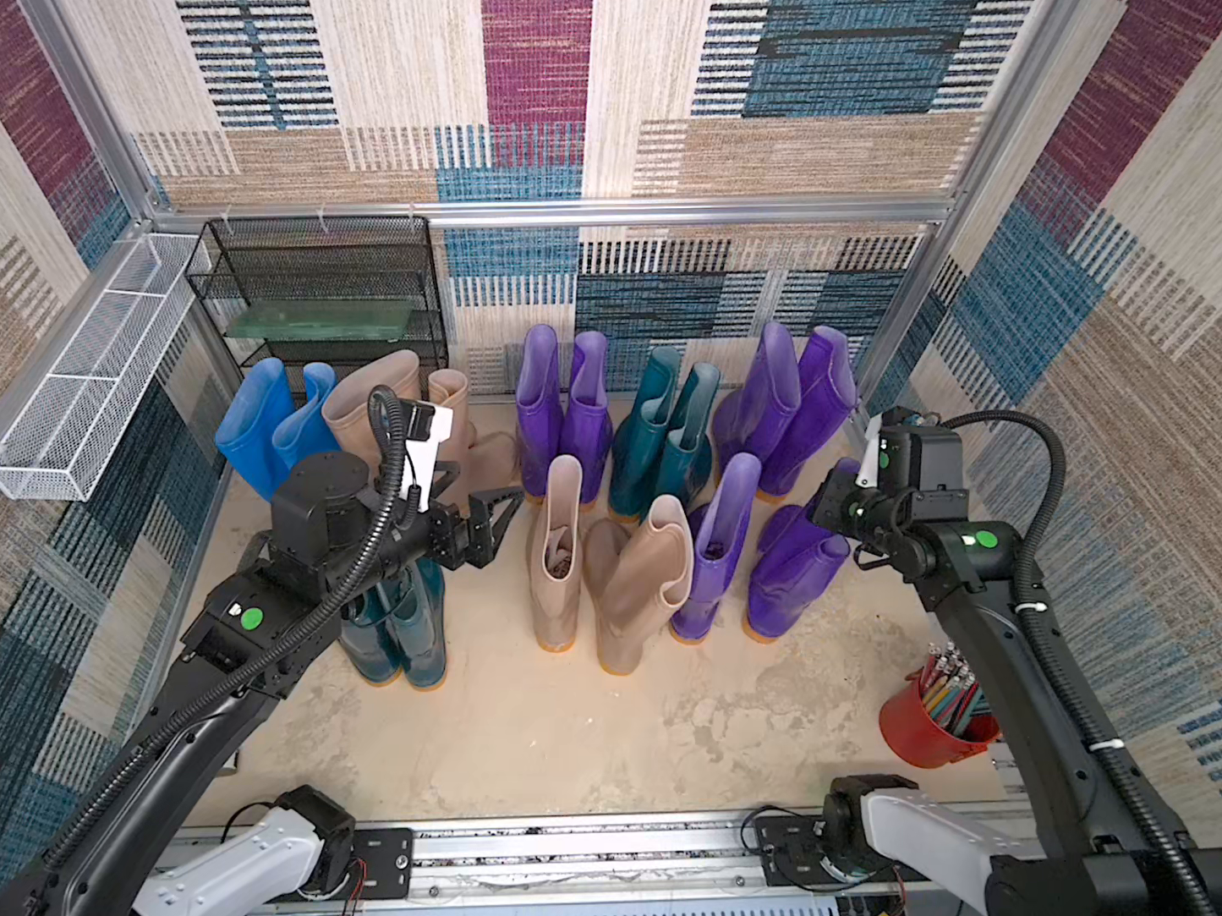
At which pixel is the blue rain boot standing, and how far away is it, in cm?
(257, 410), 84.2 cm
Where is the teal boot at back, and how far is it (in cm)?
(637, 440), 86.5 cm
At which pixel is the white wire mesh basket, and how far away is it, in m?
(60, 443), 0.720 m
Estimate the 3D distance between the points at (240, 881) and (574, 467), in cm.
51.8
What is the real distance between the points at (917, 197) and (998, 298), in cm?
19.3
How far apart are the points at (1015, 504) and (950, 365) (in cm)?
24.6
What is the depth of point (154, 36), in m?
0.782
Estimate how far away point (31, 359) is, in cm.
73.5
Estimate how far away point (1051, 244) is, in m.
0.808
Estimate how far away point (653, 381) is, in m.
0.918
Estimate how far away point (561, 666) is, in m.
0.906
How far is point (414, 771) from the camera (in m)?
0.816
